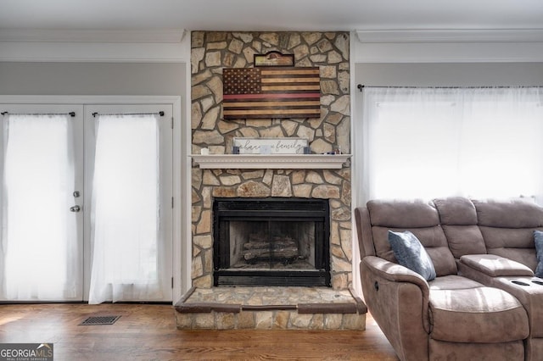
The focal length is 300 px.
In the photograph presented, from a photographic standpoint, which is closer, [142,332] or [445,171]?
[142,332]

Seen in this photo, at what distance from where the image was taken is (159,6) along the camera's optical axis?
2580 mm

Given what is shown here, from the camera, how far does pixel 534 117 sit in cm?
298

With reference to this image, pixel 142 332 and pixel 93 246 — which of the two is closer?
pixel 142 332

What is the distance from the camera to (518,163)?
299 cm

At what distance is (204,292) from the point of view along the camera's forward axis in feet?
9.14

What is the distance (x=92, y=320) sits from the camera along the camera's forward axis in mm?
2658

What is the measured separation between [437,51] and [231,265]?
9.79 feet

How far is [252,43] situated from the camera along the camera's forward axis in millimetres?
3037

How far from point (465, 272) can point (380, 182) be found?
1035 mm

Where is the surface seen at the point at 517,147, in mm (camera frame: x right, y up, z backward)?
(2421, 330, -2988)

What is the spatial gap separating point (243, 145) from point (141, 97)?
1.13 metres

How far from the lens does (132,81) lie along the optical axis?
3047 millimetres

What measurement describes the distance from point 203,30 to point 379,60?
178 cm

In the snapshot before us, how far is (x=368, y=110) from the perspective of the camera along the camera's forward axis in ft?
9.88

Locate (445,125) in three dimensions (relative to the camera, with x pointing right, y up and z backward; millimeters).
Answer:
(1718, 542, -3002)

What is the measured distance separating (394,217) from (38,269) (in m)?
3.42

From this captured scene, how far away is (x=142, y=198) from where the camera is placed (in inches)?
117

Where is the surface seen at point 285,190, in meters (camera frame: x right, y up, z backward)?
(0.14, -0.10, -3.00)

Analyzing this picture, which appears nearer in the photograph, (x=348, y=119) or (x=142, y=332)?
(x=142, y=332)

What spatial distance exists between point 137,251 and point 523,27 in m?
4.31
